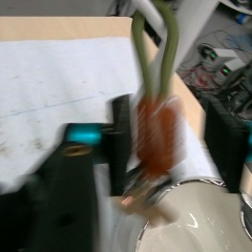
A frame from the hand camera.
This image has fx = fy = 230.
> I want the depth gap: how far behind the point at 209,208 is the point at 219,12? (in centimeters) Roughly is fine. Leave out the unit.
205
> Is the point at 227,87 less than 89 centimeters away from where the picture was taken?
no
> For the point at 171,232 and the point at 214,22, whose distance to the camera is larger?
point at 214,22
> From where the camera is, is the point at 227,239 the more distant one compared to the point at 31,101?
no
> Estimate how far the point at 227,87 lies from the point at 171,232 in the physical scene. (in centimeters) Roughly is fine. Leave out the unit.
138
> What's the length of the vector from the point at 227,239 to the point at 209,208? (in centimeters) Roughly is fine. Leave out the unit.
4
